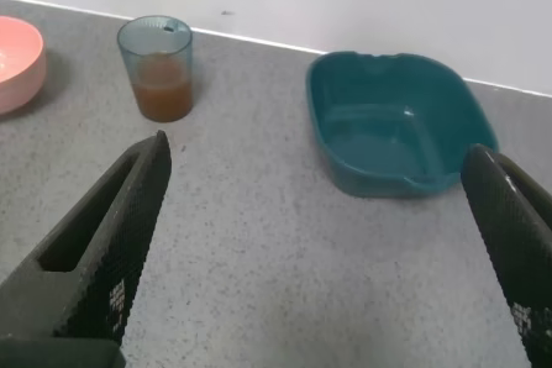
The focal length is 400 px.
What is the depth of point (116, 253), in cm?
8.6
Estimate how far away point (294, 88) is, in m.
0.594
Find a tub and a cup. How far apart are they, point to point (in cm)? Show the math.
Tub: at (397, 121), depth: about 56.0 cm
Cup: at (157, 67), depth: about 44.8 cm
Difference across the image: about 30.4 cm
Depth difference = 56.0 - 44.8 = 11.2 cm
Total distance = sqrt(difference across the image^2 + depth difference^2) = sqrt(30.4^2 + 11.2^2) = 32.4 cm
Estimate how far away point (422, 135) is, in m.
0.545
